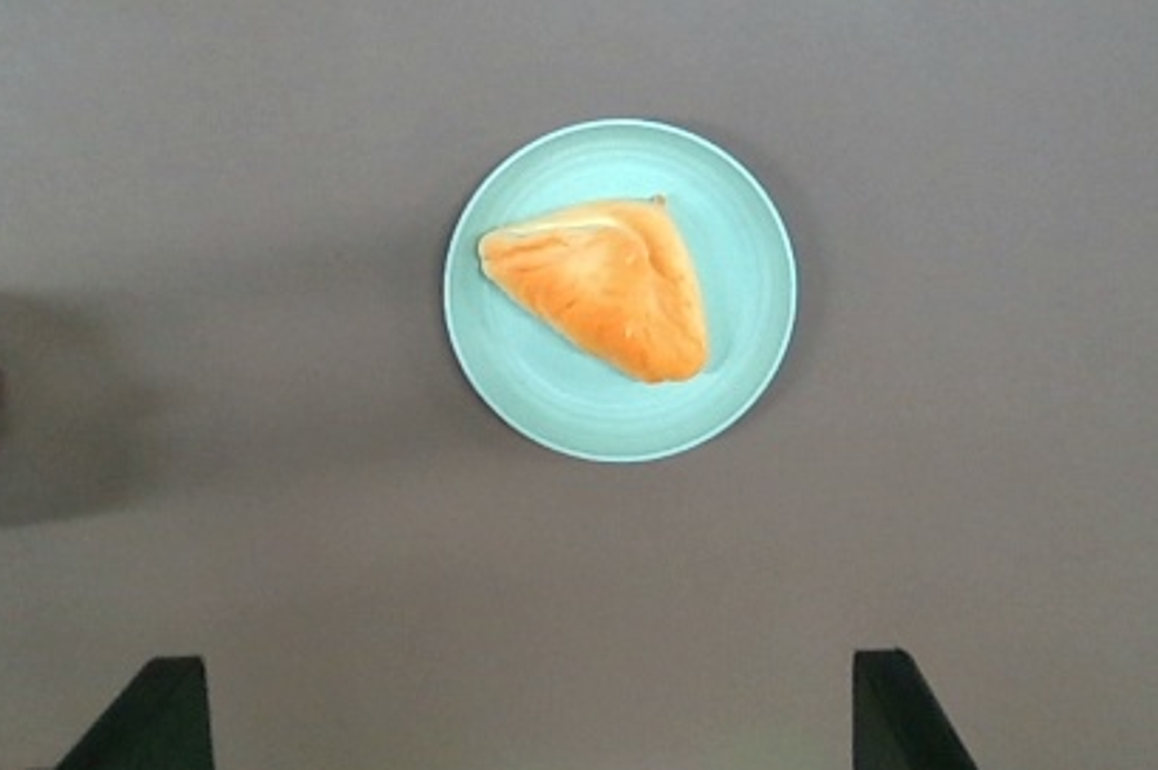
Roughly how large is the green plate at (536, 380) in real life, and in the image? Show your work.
Actual span ≈ 19.9 cm
Edges: (445, 290), (794, 290)
Apparent span = 794 - 445 = 349 px
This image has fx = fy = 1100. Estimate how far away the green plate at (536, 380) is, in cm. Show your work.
Distance = focal length · actual span / apparent span = 1100 · 19.9 / 349 = 62.7 cm
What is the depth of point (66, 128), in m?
0.623
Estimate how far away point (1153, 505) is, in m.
0.669
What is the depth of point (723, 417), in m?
0.639
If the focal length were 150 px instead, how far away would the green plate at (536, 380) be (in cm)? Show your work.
Distance = focal length · actual span / apparent span = 150 · 19.9 / 349 = 8.6 cm
